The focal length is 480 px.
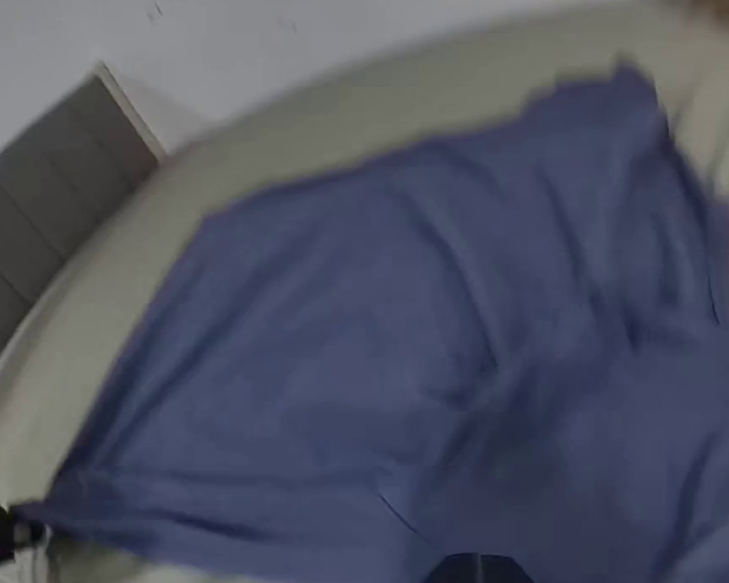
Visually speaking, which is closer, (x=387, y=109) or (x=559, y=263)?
(x=559, y=263)

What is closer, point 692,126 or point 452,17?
point 692,126

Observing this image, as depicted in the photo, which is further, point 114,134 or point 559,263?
point 114,134

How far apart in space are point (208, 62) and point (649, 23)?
1.125 meters

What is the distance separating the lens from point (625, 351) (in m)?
0.242

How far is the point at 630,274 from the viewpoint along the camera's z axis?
0.277 m

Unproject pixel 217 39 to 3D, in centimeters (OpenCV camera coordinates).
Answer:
(-43.3, -69.8, 121.4)

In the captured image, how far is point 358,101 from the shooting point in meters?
0.790

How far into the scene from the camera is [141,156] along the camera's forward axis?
1339mm

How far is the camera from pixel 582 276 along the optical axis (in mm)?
292

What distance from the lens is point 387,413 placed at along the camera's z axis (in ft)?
0.940

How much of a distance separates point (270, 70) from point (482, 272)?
3.818ft

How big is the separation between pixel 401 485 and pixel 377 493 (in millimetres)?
15

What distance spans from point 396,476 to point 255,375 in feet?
0.489

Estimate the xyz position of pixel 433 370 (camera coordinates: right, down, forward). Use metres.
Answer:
(0.043, 0.049, 0.293)

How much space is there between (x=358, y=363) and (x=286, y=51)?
1.149 meters

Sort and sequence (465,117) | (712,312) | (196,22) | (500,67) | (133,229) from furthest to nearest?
(196,22), (133,229), (500,67), (465,117), (712,312)

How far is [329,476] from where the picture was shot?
27.7 cm

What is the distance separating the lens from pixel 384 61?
0.956 metres

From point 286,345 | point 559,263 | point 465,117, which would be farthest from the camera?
point 465,117

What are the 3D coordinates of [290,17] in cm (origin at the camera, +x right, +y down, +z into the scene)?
(-22.2, -71.0, 114.1)

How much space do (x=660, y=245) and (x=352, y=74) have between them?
0.844m

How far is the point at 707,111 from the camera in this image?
0.384 meters
